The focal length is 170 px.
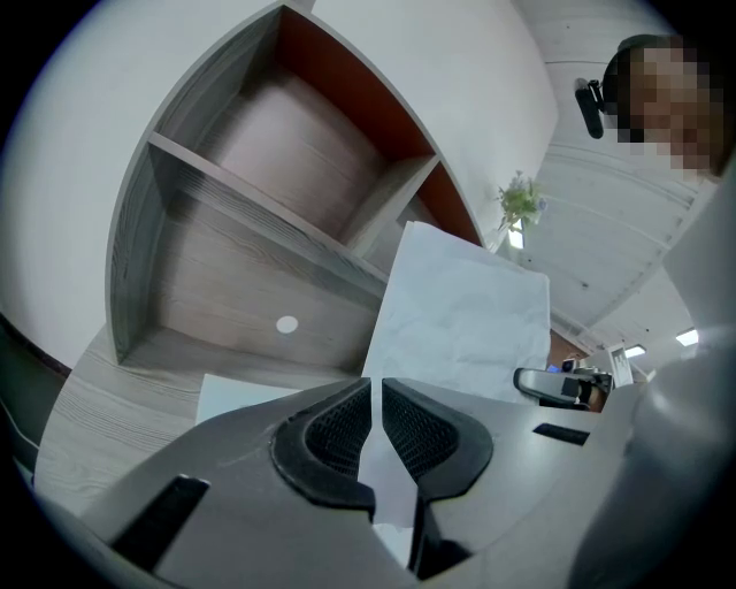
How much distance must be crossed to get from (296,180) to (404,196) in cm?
18.9

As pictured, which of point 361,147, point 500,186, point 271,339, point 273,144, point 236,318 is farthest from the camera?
point 500,186

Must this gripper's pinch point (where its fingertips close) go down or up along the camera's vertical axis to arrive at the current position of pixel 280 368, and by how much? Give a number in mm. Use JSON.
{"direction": "down", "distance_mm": 139}

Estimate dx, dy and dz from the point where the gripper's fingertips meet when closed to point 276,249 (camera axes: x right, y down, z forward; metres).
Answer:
(-0.184, -0.137, 0.186)

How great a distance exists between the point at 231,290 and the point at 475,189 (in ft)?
2.344

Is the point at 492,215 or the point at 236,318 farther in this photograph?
the point at 492,215

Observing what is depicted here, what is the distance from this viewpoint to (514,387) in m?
0.141

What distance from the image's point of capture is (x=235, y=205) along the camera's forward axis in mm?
220

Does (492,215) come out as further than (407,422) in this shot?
Yes

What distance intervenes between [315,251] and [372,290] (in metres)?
0.181

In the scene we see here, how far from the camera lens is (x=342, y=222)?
0.335m

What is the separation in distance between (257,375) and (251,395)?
0.357ft

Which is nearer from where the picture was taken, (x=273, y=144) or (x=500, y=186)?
(x=273, y=144)

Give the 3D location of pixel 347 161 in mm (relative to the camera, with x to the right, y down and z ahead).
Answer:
(-44, -250, 280)

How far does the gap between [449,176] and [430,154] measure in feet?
0.165

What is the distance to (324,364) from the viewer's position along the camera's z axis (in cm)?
50.6

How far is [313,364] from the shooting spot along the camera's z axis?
1.585ft

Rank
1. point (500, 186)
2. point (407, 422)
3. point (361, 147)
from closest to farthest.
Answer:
point (407, 422) → point (361, 147) → point (500, 186)

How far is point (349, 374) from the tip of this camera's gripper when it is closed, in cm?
50.2

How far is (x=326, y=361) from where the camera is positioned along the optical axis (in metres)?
0.504

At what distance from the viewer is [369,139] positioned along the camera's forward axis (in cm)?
27.1

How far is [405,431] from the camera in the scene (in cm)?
8.2

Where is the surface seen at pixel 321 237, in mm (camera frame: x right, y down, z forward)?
(-62, -70, 207)

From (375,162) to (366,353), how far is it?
549mm

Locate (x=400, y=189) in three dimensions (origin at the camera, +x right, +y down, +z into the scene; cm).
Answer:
(4.6, -16.3, 24.5)

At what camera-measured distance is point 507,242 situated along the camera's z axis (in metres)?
2.649

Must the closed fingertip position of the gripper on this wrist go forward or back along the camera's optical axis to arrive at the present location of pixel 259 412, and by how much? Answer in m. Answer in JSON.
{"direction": "back", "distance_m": 0.049}
